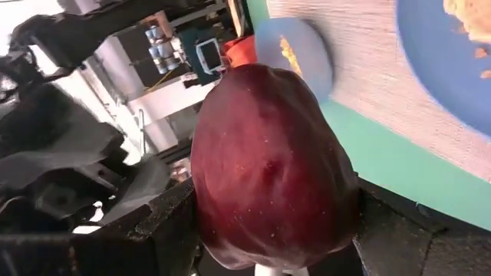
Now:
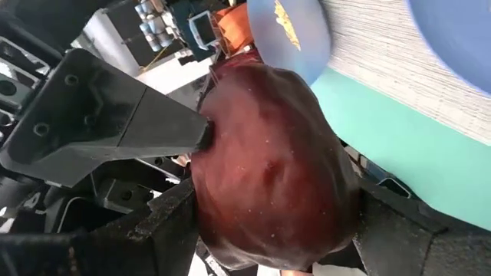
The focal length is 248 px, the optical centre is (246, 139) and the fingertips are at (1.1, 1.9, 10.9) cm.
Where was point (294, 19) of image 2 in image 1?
[297, 52]
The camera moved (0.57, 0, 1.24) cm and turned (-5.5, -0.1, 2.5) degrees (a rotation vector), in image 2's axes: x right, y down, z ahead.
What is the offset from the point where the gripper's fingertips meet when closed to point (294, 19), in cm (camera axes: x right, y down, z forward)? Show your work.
Match in image 1: (297, 52)
Lens distortion: small
Without the rotation = (297, 52) rotated by (5.5, 0.1, -2.5) degrees = (295, 22)
Parallax in y = 22 - 19 = 3 px, too small to triangulate
Estimated depth ≈ 30.3 cm
Right of the camera = (x - centre x) · depth / focal length = (294 - 246) · 30.3 / 248 = 5.9 cm
Down from the camera = (y - centre y) · depth / focal length = (19 - 139) · 30.3 / 248 = -14.7 cm
Offset = (right, down, depth) - fingertips = (5.9, -14.7, 30.3) - (1.1, 1.9, 10.9) = (4.8, -16.6, 19.4) cm
Between the fingers? no
